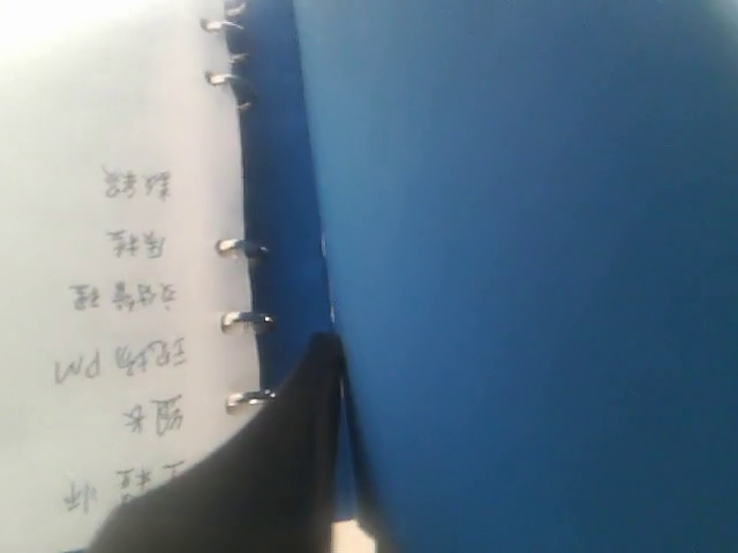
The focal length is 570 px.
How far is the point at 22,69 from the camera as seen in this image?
147mm

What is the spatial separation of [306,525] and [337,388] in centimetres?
4.6

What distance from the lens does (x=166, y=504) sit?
56 millimetres

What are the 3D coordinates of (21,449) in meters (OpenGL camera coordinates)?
(-0.074, -0.043, -0.123)

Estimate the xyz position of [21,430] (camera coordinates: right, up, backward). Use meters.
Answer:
(-0.075, -0.039, -0.124)

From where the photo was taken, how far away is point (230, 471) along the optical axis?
65 millimetres

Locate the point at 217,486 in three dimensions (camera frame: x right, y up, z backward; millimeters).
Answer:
(-16, -25, -61)

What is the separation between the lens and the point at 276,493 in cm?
6.0

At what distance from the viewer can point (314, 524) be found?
5.2 centimetres

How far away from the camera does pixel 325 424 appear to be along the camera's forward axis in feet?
0.272

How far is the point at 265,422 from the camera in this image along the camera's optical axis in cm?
8.0

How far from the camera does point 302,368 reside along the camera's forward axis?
9.8 cm

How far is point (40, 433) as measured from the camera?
12.6cm
